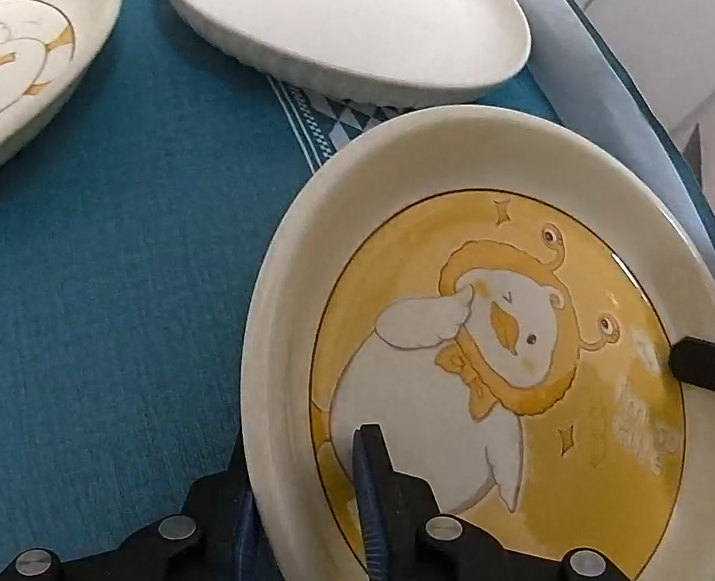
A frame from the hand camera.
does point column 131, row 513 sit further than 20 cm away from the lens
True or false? False.
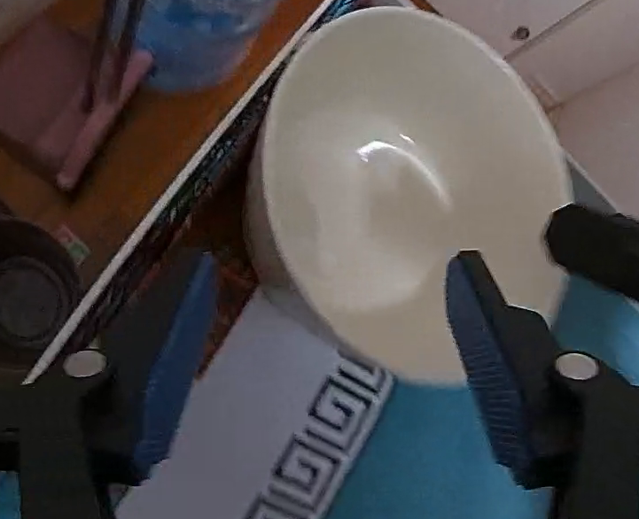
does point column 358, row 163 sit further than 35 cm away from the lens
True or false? False.
